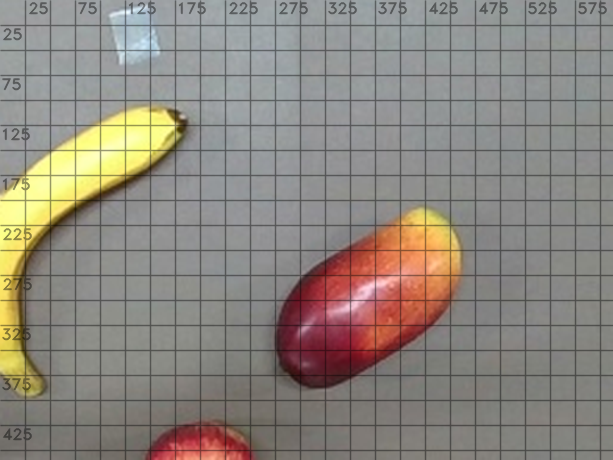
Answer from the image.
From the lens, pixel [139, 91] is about 55 cm away.
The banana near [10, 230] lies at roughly 51 cm from the camera.
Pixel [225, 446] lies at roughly 51 cm from the camera.
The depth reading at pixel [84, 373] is 55 cm.
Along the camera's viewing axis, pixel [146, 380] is 56 cm out.
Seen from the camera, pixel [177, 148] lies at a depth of 55 cm.
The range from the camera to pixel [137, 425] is 56 cm.
